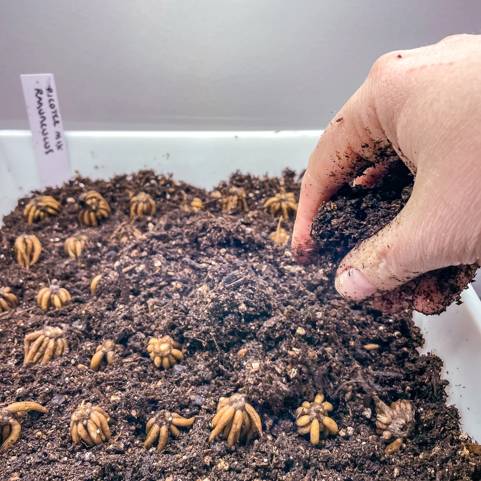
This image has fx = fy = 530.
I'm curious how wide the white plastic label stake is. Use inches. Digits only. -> 0.9
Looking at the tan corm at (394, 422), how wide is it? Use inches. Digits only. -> 0.9
